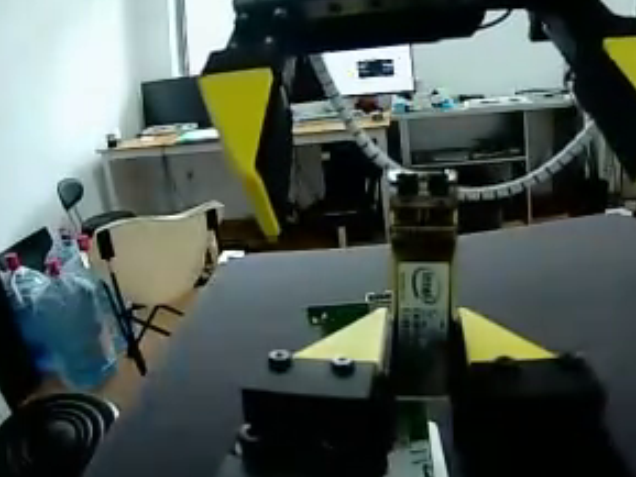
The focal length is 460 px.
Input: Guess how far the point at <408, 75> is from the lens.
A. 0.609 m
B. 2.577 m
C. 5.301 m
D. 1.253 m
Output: B
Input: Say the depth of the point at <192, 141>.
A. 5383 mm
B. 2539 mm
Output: B
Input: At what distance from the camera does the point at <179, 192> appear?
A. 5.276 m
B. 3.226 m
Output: B
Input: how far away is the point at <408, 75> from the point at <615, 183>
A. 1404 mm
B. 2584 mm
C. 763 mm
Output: A
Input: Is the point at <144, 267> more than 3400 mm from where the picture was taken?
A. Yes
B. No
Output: B
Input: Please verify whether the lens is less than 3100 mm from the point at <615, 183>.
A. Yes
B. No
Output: A
